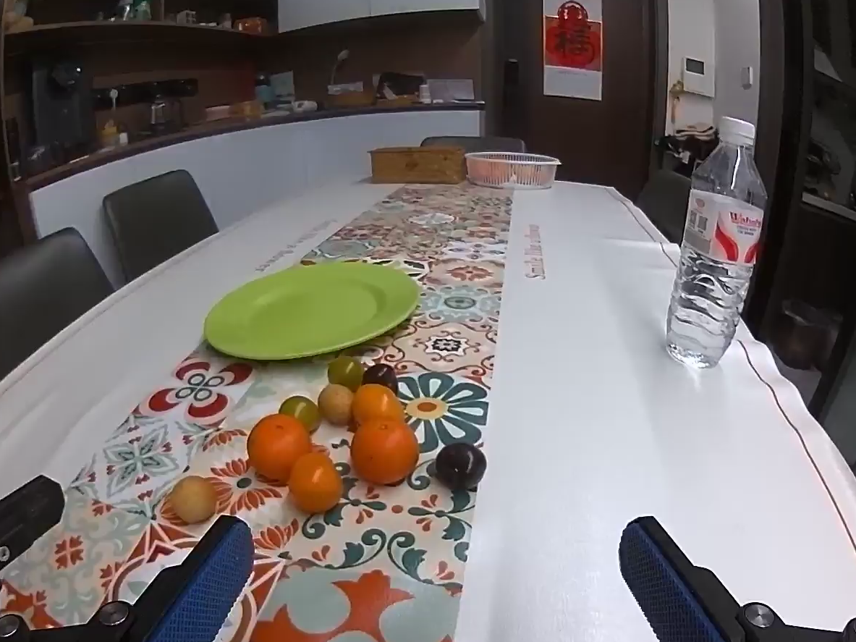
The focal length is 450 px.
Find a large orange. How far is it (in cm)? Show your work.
Location: (384, 447)
Edge pixels: (351, 450), (418, 450)
Size in the image = 418 − 351 = 67 px
Real size ≈ 3.7 cm
Distance = focal length × real size / size in the image = 450 × 3.7 / 67 = 24.9 cm
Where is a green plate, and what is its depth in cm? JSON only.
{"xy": [328, 307], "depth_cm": 44.4}
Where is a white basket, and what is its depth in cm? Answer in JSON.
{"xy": [493, 169], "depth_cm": 105.0}
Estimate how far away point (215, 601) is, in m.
0.082
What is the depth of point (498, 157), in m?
1.174
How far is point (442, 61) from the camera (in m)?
1.850
